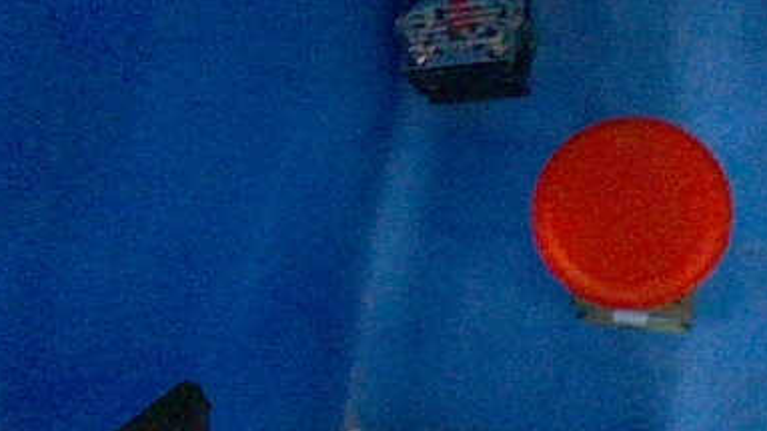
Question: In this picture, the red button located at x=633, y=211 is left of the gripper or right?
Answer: Right

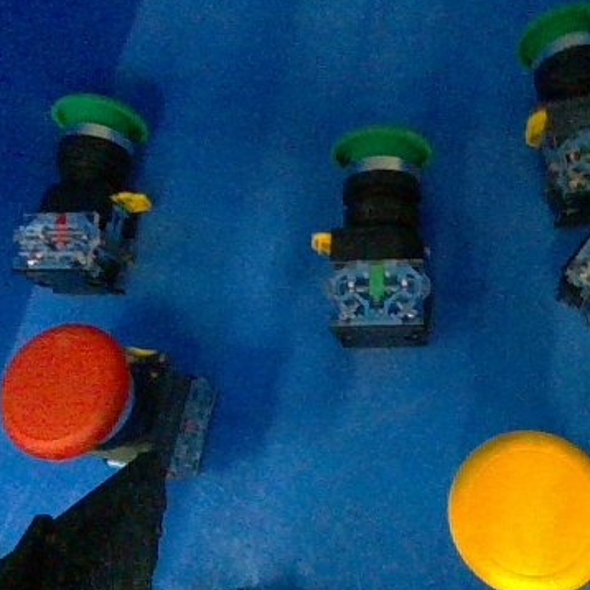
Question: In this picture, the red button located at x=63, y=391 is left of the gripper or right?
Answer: Left

